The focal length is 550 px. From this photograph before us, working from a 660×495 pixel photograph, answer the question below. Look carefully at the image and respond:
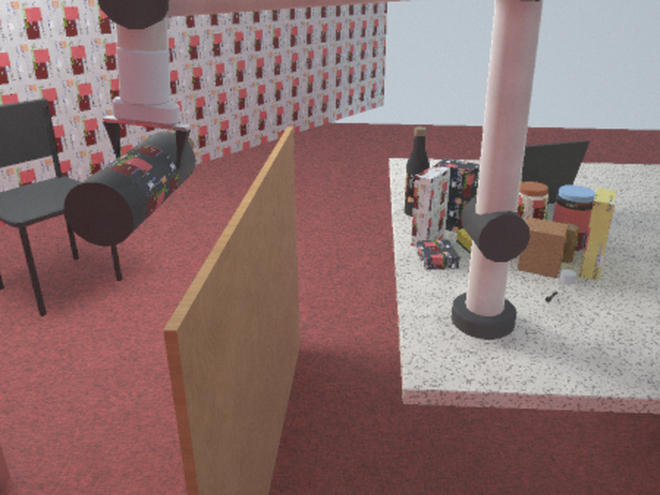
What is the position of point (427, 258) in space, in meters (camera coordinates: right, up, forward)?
(0.209, -0.023, 1.177)

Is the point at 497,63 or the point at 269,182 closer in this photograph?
the point at 497,63

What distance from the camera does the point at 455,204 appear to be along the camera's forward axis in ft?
4.36

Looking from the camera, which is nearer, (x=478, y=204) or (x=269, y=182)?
(x=478, y=204)

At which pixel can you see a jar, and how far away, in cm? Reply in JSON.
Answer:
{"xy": [575, 210], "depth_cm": 121.7}

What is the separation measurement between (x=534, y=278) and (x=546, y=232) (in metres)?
0.10

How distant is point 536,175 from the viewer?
4.713ft

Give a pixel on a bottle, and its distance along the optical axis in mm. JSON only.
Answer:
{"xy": [128, 191], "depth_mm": 701}

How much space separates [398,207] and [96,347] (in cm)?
148.6

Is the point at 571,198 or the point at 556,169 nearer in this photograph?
the point at 571,198

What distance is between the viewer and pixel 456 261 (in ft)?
3.89

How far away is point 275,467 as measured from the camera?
1.76 m

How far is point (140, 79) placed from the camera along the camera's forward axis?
0.74 meters

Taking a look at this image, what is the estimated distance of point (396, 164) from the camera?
1844 mm

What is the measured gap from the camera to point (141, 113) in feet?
2.57

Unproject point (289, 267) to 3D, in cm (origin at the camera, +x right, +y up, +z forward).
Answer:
(-13.7, -6.7, 193.5)

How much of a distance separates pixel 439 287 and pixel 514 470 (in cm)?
92.7

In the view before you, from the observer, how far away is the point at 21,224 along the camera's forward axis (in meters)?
2.33

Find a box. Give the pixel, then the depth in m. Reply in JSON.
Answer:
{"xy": [430, 204], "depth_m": 1.223}

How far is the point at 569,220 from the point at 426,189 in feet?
1.11
